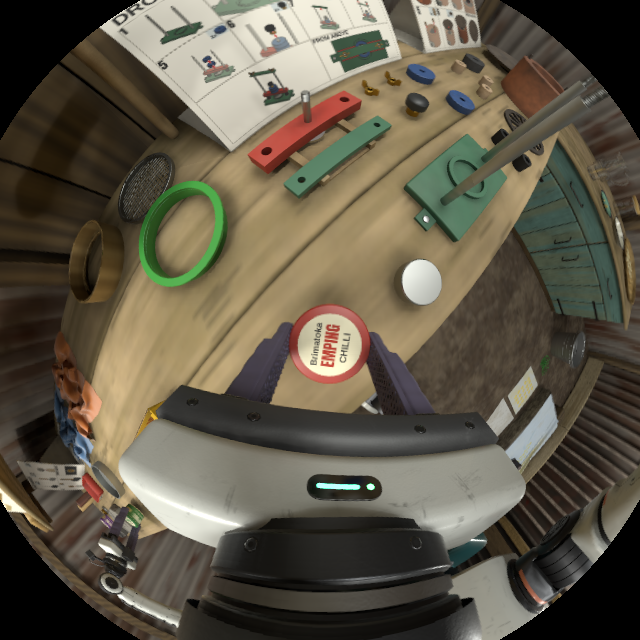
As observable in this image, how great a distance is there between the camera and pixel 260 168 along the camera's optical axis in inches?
8.93

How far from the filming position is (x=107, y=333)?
10.72 inches

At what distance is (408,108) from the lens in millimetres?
211

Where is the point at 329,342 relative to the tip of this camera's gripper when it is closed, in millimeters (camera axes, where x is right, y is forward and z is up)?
(-1, -23, -1)

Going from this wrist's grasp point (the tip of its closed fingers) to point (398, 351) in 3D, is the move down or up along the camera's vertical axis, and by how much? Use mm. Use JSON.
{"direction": "down", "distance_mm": 22}

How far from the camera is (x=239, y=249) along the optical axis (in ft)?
0.83

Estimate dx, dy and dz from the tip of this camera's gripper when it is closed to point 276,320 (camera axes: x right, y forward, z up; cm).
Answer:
(-6.1, 5.7, 1.7)

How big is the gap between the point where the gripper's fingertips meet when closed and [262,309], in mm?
101

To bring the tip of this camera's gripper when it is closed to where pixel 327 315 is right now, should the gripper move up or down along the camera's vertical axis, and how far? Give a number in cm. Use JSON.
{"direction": "up", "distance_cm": 2.2}

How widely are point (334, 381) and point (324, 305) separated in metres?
0.07

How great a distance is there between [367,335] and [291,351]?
0.216 ft

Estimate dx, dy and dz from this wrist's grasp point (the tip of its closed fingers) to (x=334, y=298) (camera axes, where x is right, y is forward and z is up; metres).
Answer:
(0.008, 0.052, 0.043)

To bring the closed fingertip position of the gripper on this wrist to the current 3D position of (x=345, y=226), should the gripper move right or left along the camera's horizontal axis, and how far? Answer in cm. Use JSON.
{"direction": "right", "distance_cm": 2.2}

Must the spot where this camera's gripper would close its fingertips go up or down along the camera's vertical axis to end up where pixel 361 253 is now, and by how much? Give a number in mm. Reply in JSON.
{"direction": "up", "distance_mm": 98}

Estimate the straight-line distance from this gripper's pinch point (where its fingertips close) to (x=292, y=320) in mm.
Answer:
72

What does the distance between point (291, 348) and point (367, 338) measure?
0.213ft

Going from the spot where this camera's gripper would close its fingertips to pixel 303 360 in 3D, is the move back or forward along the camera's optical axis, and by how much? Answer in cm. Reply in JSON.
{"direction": "back", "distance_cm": 2.1}

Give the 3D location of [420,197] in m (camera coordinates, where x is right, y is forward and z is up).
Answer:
(0.126, 0.228, 0.154)

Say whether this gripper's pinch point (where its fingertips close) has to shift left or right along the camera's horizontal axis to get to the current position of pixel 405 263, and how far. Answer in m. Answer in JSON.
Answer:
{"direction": "right", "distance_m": 0.092}

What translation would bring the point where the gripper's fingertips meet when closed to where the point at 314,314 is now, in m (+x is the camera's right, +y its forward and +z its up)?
(-0.013, -0.025, 0.023)
